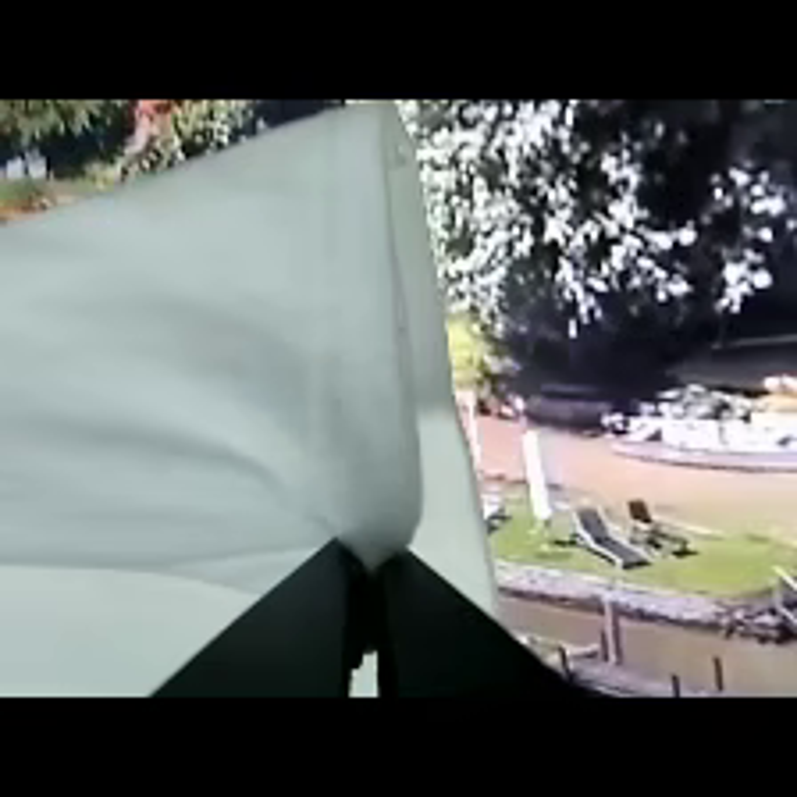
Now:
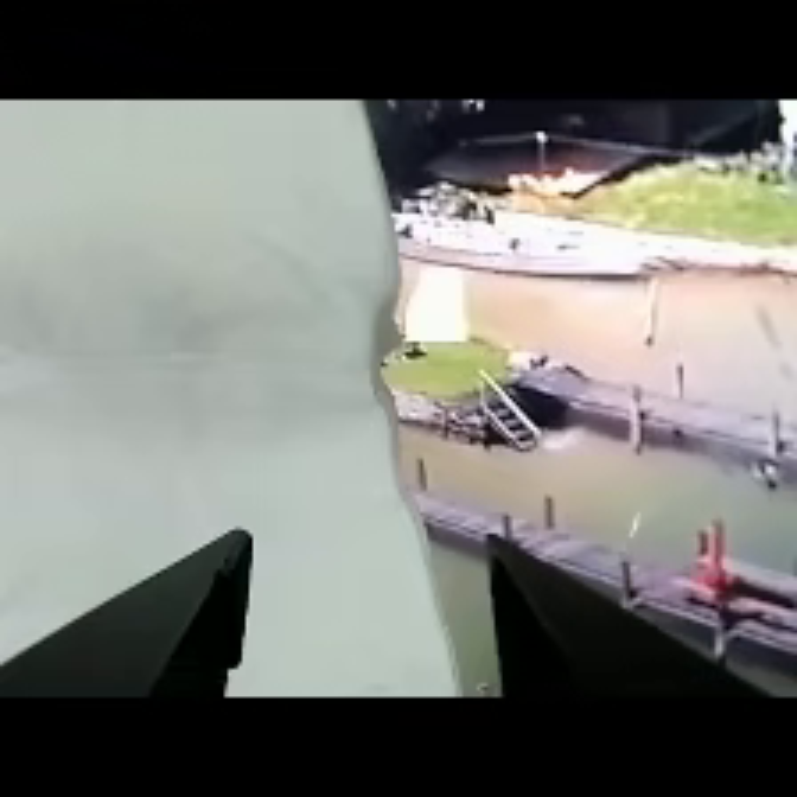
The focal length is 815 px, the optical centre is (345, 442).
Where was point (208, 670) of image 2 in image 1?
on the gripper
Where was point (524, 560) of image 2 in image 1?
on the gripper
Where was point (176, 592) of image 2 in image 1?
on the gripper
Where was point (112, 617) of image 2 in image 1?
on the gripper
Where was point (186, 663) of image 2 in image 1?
on the gripper
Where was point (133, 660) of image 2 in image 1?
on the gripper
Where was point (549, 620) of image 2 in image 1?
on the gripper
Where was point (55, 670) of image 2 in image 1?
on the gripper
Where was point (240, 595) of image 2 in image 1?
on the gripper
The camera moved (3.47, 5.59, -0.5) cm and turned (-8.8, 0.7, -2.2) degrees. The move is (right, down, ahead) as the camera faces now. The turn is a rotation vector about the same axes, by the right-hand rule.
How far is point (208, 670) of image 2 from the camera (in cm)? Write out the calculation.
Same point in image 1: it moves with the camera, so can't triangulate
Depth by eye ≈ 13.9 cm
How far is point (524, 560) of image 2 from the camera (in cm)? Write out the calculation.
Same point in image 1: it moves with the camera, so can't triangulate
Depth by eye ≈ 14.8 cm
